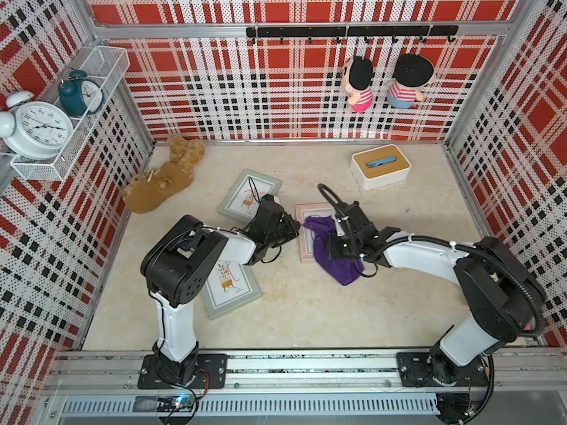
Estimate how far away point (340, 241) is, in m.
0.82
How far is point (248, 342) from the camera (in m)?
0.80
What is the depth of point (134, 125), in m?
1.15
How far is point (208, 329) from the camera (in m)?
0.82
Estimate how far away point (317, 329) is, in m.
0.82
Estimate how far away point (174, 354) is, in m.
0.62
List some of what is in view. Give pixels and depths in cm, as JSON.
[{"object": "doll with blue clothes", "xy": [413, 71], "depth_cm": 94.0}, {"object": "brown plush toy", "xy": [148, 190], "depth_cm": 98.1}, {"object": "doll with pink clothes", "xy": [357, 73], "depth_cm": 94.9}, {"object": "teal alarm clock", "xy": [81, 95], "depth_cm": 72.1}, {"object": "black hook rail", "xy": [450, 31], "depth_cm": 90.0}, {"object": "white wire shelf basket", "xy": [107, 66], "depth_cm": 92.1}]
